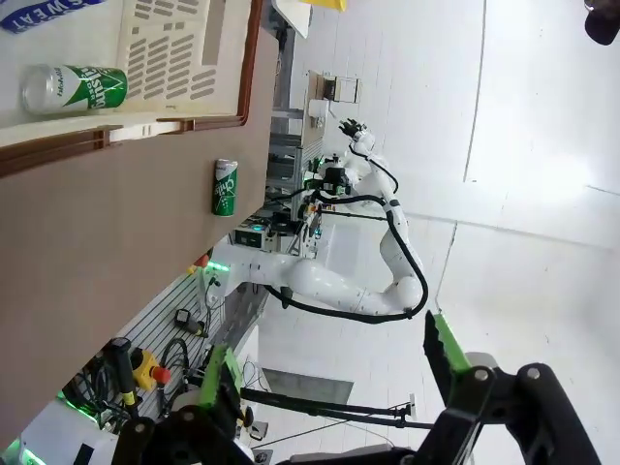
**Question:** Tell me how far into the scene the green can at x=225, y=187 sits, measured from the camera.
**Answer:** Around 31.5 in.

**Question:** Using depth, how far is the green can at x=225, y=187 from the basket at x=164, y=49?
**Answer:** Around 17.5 in.

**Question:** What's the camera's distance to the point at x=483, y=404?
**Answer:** Around 3.2 in.

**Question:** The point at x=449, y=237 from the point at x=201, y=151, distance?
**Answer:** Around 169.2 in.

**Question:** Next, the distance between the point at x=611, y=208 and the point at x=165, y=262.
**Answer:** Around 214.7 in.

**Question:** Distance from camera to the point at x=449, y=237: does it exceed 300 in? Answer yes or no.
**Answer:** No.

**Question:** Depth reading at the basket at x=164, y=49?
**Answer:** Around 14.7 in.

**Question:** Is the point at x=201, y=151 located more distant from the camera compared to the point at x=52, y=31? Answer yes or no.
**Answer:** Yes.

